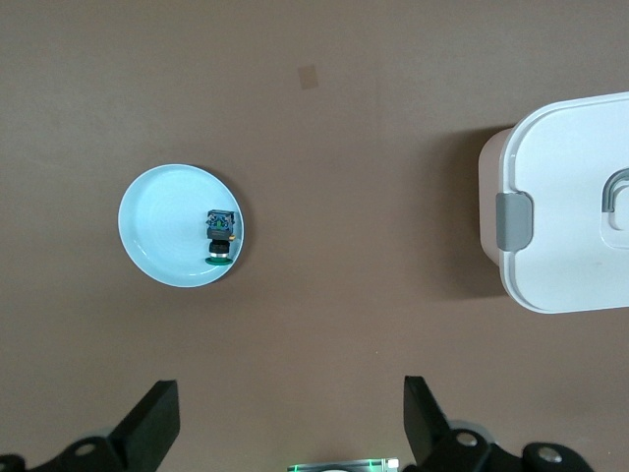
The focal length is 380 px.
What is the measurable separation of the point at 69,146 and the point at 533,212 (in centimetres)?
61.9

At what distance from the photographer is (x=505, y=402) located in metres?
0.639

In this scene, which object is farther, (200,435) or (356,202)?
(200,435)

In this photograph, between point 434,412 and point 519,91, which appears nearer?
point 434,412

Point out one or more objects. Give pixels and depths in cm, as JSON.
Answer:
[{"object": "green-topped switch", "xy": [220, 238], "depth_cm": 54.7}]

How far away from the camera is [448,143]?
0.541m

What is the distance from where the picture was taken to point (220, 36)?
51.2cm

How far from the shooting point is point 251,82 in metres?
0.525

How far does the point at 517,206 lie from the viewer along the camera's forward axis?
406 millimetres

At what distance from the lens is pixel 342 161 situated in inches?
21.63

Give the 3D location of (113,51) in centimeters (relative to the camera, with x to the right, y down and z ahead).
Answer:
(-28.0, -25.9, 51.8)

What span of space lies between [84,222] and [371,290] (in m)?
0.452

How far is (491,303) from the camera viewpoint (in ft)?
1.961

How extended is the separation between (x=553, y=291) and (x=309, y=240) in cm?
32.3

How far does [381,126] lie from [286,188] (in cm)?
16.2

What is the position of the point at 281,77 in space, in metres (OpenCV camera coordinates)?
(-0.050, -0.225, 0.523)

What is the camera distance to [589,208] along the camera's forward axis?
1.328ft
